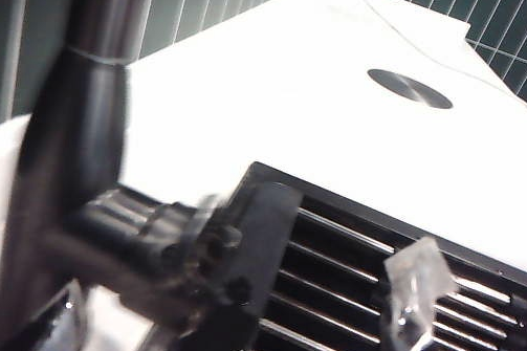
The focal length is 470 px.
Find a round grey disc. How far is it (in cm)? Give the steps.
Location: (409, 88)
Edges: (367, 71), (451, 106)
Size in the image = √((451 - 367)² + (106 - 71)²) = 91 px
Physical size ≈ 16.4 cm
Distance = focal length · physical size / size in the image = 470 · 16.4 / 91 = 84.7 cm
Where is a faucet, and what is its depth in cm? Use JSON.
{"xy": [101, 80], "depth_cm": 16.3}
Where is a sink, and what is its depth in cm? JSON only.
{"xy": [370, 290], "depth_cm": 40.4}
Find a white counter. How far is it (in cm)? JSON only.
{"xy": [348, 124], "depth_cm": 61.1}
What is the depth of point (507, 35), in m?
1.948
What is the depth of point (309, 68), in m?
0.787
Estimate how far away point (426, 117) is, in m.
0.751
